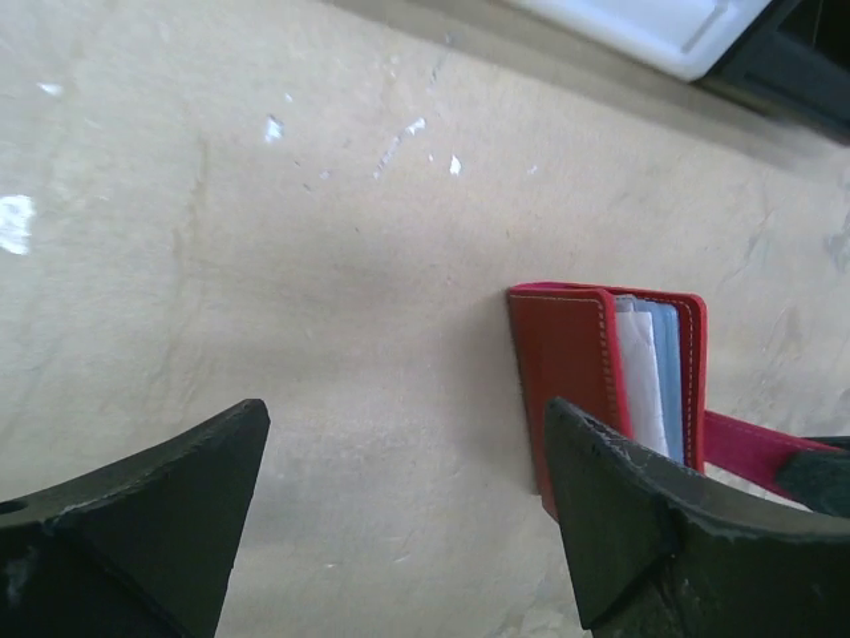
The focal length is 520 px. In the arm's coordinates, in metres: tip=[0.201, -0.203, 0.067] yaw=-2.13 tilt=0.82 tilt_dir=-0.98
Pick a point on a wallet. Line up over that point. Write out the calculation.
Wallet: pixel (562, 322)
Going straight down, the gripper lands at: (349, 373)
Error right in the picture ≈ 0.070 m
Error up in the picture ≈ 0.020 m
Picture right, in the arm's axes = (cos(yaw), sin(yaw)) = (cos(-2.13), sin(-2.13)) = (-0.531, -0.848)
Picture up, in the arm's axes = (-sin(yaw), cos(yaw)) = (0.848, -0.531)
Move = error right × picture right + error up × picture up = 0.070 × (-0.531, -0.848) + 0.020 × (0.848, -0.531) = (-0.020, -0.070) m
Target = tip + move = (0.201, -0.203) + (-0.020, -0.070) = (0.181, -0.273) m
Length of the move = √((-0.020)² + (-0.070)²) = 0.073 m
Lined up before the move (within 0.02 m)? 0.073 ≥ 0.02, so no
